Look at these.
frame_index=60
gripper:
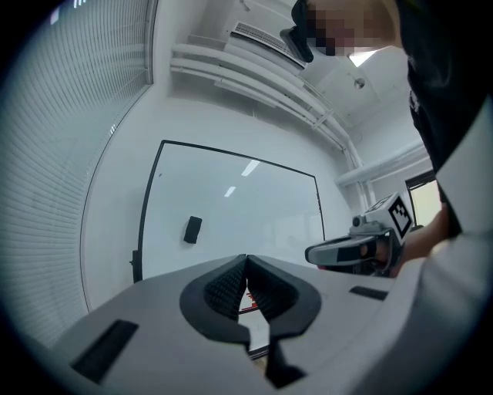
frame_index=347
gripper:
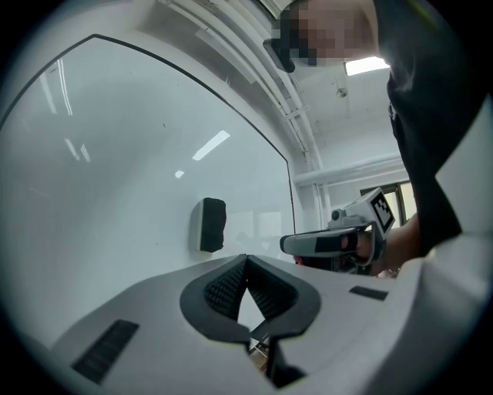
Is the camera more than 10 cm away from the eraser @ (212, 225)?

yes

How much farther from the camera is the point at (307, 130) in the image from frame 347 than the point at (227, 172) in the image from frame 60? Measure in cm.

105.9 cm

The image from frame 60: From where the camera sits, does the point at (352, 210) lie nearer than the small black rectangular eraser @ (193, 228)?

no

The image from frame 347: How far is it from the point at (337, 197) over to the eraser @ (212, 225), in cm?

241.3 cm

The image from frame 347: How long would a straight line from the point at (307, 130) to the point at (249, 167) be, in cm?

195.6 cm

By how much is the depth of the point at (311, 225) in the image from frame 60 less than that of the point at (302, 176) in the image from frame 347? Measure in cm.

109.8 cm

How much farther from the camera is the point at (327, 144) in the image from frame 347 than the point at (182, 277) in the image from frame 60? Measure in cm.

188.8 cm

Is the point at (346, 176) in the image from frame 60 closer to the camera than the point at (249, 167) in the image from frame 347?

no

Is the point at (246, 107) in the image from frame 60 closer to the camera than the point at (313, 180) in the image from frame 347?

yes

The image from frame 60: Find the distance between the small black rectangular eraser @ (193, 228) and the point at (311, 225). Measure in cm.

82.1 cm

